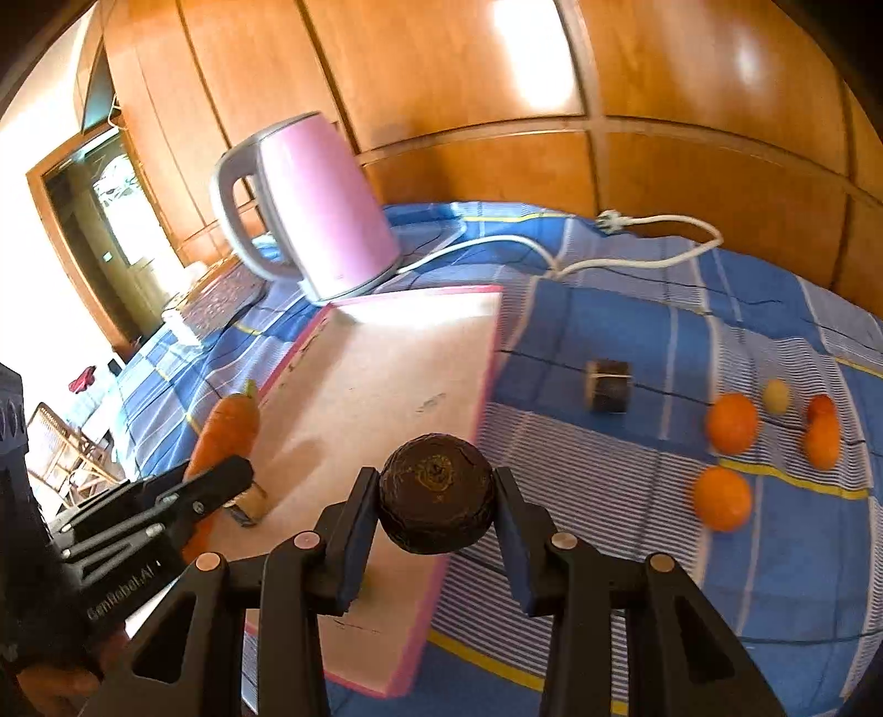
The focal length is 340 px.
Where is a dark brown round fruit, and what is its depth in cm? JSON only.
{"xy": [436, 483], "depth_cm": 10.4}
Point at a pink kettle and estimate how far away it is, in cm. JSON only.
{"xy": [338, 245], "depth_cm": 35.8}
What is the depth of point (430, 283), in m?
0.352
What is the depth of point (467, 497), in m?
0.101
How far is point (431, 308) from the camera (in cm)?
30.9
